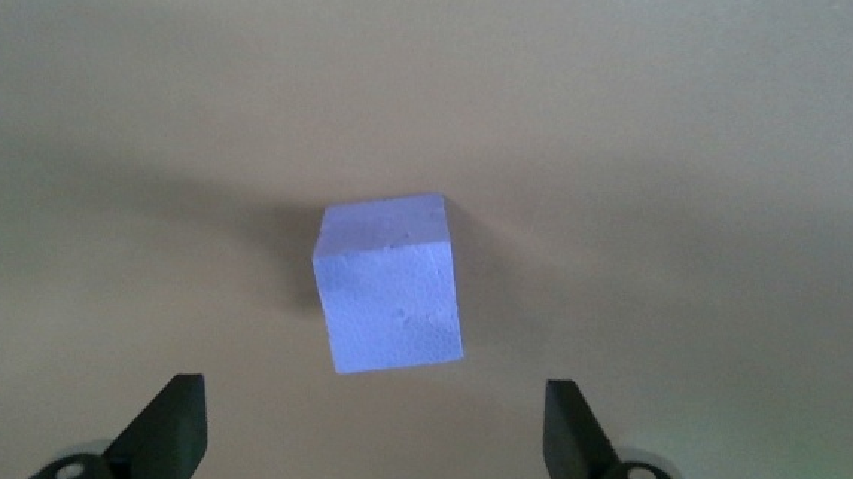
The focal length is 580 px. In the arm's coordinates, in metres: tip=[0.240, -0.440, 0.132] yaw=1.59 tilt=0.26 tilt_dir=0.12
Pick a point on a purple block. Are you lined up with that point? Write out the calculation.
Purple block: at (383, 262)
Spot straight below the gripper: (381, 274)
Gap right in the image ≈ 0.001 m
Gap up in the image ≈ 0.005 m
Image right, in the arm's axes = (cos(yaw), sin(yaw)) = (cos(1.59), sin(1.59)) = (-0.019, 1.000)
Image up, in the arm's axes = (-sin(yaw), cos(yaw)) = (-1.000, -0.019)
Move = gap right × image right + gap up × image up = 0.001 × (-0.019, 1.000) + 0.005 × (-1.000, -0.019) = (-0.005, 0.001) m
Goal = tip + move = (0.240, -0.440) + (-0.005, 0.001) = (0.235, -0.439) m
Distance to move = √((-0.005)² + 0.001²) = 0.005 m
Lined up (within 0.02 m)? 0.005 < 0.02, so yes
